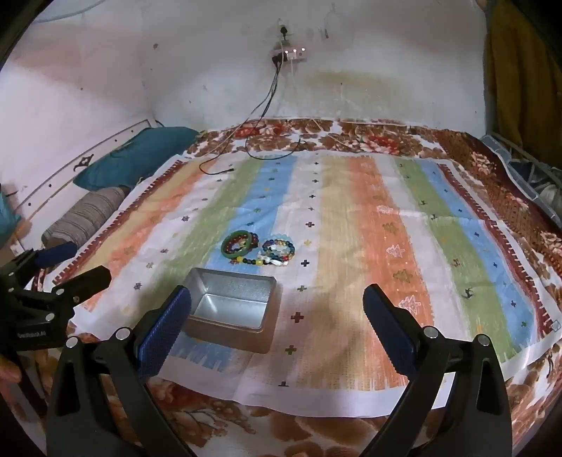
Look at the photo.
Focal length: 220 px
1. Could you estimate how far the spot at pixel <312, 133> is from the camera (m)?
0.954
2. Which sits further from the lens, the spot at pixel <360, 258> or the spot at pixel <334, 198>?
spot at pixel <334, 198>
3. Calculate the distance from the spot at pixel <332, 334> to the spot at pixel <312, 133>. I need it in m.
0.914
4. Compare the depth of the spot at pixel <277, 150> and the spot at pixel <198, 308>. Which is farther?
spot at pixel <277, 150>
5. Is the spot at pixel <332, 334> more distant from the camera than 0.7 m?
no
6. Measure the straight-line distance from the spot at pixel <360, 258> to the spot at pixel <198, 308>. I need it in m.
0.311
